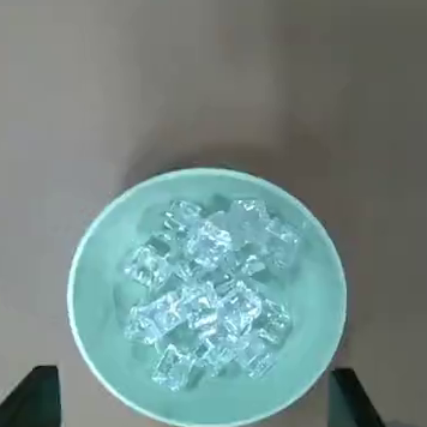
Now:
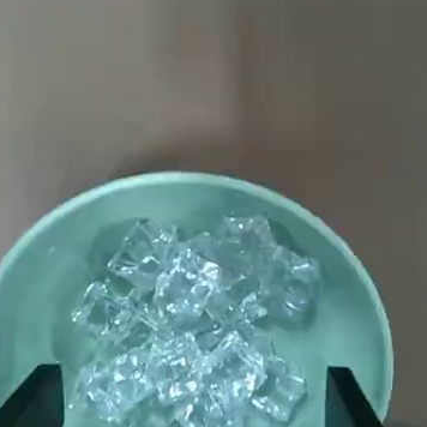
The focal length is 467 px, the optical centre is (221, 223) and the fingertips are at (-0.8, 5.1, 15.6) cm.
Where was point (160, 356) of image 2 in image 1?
[188, 297]
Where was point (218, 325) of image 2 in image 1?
[229, 277]
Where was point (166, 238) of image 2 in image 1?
[193, 214]
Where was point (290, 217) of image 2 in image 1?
[281, 201]
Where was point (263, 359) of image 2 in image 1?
[261, 300]
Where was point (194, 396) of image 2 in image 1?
[213, 325]
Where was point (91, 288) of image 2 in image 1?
[140, 250]
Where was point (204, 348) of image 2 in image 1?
[219, 293]
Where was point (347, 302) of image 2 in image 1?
[318, 260]
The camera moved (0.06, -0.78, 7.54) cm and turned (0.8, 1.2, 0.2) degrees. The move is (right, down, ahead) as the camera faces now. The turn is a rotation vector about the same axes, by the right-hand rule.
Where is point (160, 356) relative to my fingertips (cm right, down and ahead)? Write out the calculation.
Same point in image 1: (188, 297)
Lens distortion: small
Corrected for the turn = (188, 297) rotated by (-0.8, -1.2, -0.2) degrees = (178, 304)
Shift in y = 304 − 356 = -52 px
Pixels from centre = 304 − 223 = 81 px
Depth = (focal length × move down − pixels from centre × move ahead) / shift = (467 × (-0.78) − 81 × 7.54) / (-52) = (-364.26 − 610.74) / (-52) = -975 / (-52) = 18.8 cm
Right of the camera = (x − centre x) × depth / focal length = (160 − 221) × 18.8 / 467 = -2.5 cm
Down from the camera = (y − centre y) × depth / focal length = (356 − 223) × 18.8 / 467 = 5.4 cm
From the fingertips = (right, down, depth) − fingertips = (-2.5, 5.4, 18.8) − (-0.8, 5.1, 15.6) = (-1.7, 0.3, 3.2) cm
Is that point where the fingertips would close? no
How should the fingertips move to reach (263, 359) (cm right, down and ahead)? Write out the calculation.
Same point in image 1: (261, 300)
Lens distortion: small
Corrected for the turn = (261, 300) rotated by (-0.8, -1.2, -0.2) degrees = (252, 306)
Shift in y = 306 − 359 = -53 px
Pixels from centre = 306 − 223 = 83 px
Depth = (focal length × move down − pixels from centre × move ahead) / shift = (467 × (-0.78) − 83 × 7.54) / (-53) = (-364.26 − 625.82) / (-53) = -990.08 / (-53) = 18.7 cm
Right of the camera = (x − centre x) × depth / focal length = (263 − 221) × 18.7 / 467 = 1.7 cm
Down from the camera = (y − centre y) × depth / focal length = (359 − 223) × 18.7 / 467 = 5.4 cm
From the fingertips = (right, down, depth) − fingertips = (1.7, 5.4, 18.7) − (-0.8, 5.1, 15.6) = (2.5, 0.3, 3.1) cm
Is that point where the fingertips would close? no
